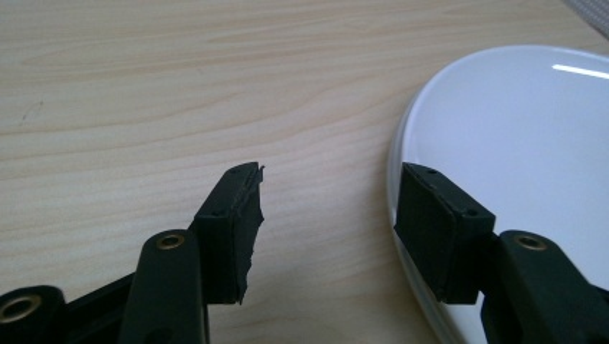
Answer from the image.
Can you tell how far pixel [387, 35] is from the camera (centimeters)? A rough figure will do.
22 centimeters
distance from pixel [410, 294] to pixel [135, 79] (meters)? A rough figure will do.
0.18 meters
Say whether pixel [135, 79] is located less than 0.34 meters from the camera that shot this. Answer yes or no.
Yes
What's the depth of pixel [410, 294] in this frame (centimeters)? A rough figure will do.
13 centimeters
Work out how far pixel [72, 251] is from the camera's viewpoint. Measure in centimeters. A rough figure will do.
12 centimeters
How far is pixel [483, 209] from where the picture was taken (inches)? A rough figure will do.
3 inches
